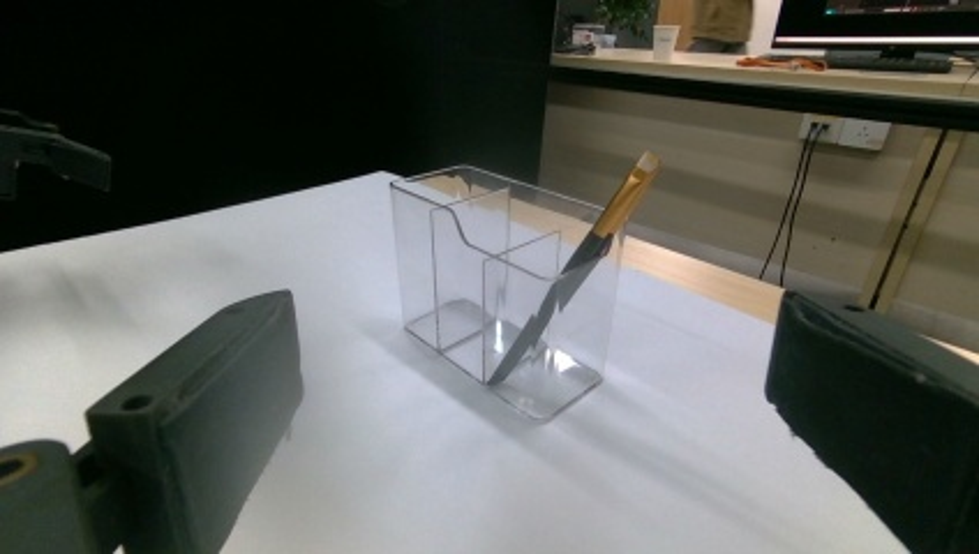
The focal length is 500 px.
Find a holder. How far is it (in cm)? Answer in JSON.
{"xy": [490, 231], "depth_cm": 30.3}
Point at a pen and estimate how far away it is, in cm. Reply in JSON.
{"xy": [592, 248], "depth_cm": 23.0}
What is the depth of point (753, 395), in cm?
27.7
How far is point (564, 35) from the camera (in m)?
1.87
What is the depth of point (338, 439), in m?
0.25
